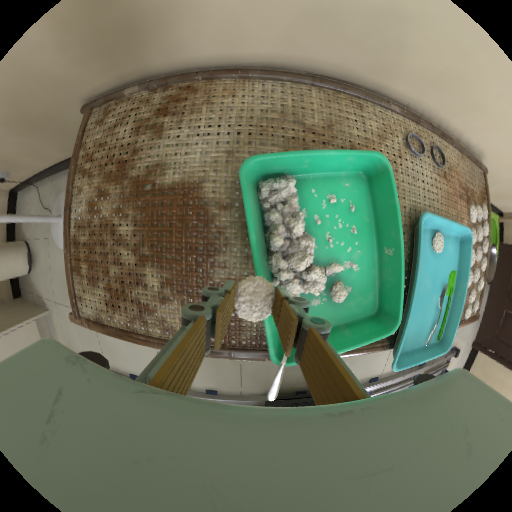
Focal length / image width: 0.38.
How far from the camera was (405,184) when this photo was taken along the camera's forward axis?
318 mm

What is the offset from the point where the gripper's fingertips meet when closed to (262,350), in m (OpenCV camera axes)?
(0.014, 0.135, 0.154)

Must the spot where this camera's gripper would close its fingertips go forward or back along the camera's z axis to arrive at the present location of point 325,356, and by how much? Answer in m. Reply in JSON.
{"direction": "back", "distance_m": 0.110}

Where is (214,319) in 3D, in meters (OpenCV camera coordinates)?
(-0.031, 0.048, 0.139)

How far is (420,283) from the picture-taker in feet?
1.11

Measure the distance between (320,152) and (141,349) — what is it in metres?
1.02

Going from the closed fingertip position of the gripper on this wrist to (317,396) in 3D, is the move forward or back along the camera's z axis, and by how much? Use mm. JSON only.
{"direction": "back", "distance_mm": 115}

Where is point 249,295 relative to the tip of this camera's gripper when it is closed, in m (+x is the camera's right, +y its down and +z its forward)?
(-0.006, -0.007, 0.014)

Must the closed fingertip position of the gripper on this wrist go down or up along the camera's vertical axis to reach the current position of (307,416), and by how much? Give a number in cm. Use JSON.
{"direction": "up", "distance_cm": 2.4}

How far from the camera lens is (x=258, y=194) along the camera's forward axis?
29.3 centimetres

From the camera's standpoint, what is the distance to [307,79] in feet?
0.91

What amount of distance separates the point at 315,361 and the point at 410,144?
50.0cm

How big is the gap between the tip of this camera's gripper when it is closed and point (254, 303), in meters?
0.01

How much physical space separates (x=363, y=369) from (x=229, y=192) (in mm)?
1052

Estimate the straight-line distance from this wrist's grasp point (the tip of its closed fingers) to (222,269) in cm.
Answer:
15.1

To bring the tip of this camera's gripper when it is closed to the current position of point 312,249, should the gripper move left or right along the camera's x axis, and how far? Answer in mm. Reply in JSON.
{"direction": "right", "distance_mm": 89}

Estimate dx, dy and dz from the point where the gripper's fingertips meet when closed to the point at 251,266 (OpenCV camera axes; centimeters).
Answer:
(-0.6, -3.2, 13.8)

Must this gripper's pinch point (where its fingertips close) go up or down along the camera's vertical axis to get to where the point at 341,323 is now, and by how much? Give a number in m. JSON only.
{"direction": "down", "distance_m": 0.081}

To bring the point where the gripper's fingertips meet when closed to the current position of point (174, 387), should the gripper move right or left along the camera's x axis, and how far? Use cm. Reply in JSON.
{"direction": "left", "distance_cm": 3.2}

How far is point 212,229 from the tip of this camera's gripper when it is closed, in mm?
176
